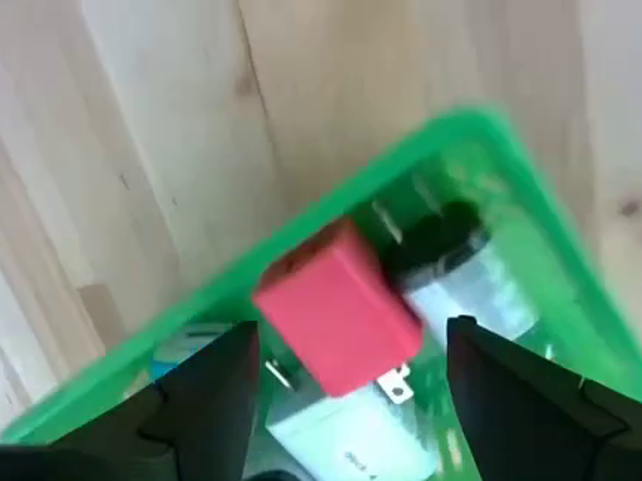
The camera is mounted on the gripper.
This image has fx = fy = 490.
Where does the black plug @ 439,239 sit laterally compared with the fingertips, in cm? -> 2.3 cm to the right
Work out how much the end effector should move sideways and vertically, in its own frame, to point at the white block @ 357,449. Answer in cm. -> 0.2 cm to the right, 5.3 cm down
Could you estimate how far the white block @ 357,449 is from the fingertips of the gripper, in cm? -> 6.0 cm
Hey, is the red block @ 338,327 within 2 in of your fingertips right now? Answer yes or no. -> Yes
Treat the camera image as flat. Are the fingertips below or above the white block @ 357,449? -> Above
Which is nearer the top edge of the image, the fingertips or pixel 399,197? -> Pixel 399,197
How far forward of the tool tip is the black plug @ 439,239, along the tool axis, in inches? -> 1.2 in
